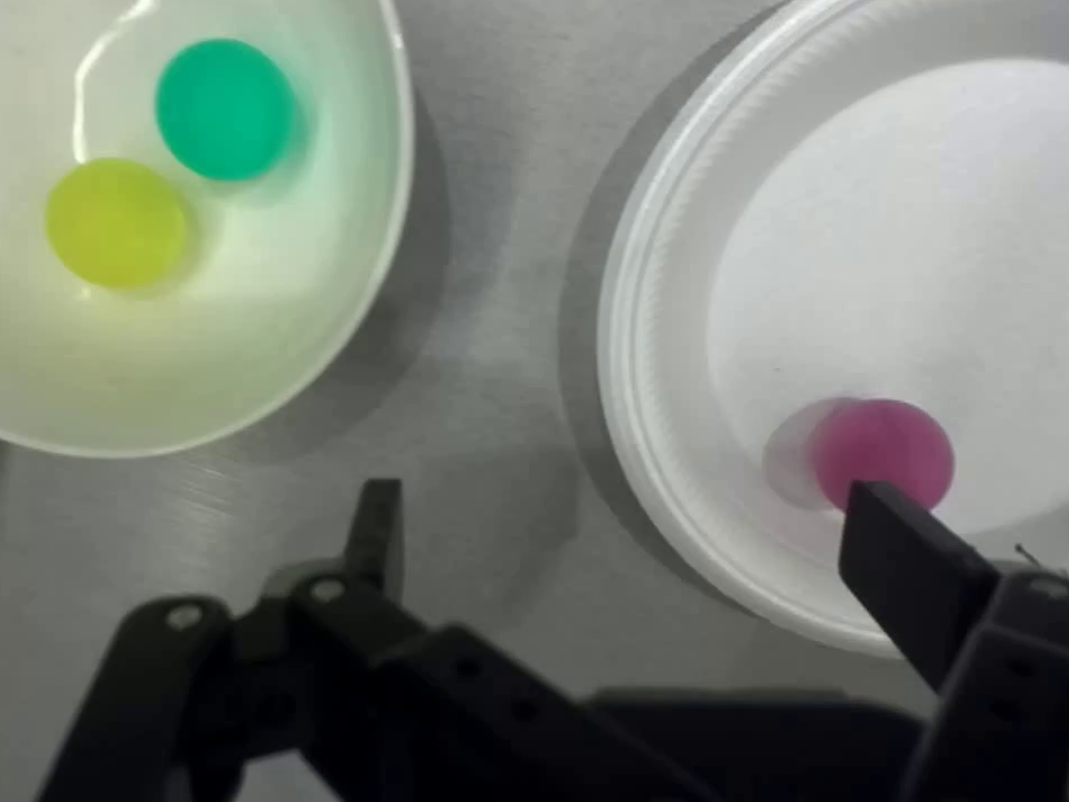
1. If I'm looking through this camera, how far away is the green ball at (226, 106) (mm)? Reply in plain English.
Along the camera's viewing axis, the green ball at (226, 106) is 243 mm out.
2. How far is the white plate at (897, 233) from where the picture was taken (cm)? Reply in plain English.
In camera coordinates, the white plate at (897, 233) has a depth of 26.3 cm.
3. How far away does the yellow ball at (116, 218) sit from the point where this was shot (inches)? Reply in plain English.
The depth of the yellow ball at (116, 218) is 10.0 in.
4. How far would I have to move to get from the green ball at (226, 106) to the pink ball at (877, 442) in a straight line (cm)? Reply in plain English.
The estimated distance from the pink ball at (877, 442) to the green ball at (226, 106) is 22.2 cm.
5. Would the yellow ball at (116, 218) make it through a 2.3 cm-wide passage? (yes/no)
No
